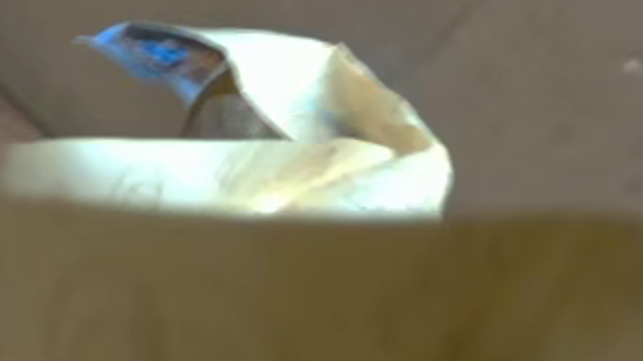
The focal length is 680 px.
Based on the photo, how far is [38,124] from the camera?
1.098 ft

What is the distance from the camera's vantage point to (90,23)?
28.8cm

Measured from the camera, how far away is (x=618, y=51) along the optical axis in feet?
0.607

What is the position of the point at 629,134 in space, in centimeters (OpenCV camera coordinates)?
(8.9, -1.3, 19.6)

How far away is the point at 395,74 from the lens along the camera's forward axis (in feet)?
0.739

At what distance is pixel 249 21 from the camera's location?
244mm

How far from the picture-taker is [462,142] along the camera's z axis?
226 millimetres

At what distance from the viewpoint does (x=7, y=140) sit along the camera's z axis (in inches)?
12.65

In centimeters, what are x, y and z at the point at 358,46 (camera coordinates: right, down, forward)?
(1.2, -4.4, 22.7)

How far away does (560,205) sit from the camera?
21.9 centimetres

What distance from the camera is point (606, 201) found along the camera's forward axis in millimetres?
210
